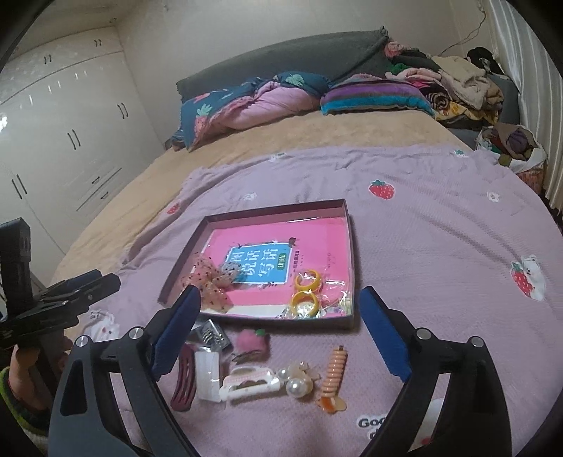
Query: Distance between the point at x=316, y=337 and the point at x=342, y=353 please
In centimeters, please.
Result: 4.1 centimeters.
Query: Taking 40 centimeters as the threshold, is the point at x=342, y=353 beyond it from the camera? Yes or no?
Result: No.
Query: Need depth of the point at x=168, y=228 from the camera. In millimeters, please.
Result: 509 millimeters.
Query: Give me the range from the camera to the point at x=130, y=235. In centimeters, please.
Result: 62.1 centimeters.
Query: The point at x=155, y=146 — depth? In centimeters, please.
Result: 237.3 centimeters.
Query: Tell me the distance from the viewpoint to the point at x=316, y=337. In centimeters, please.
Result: 24.1 centimeters.
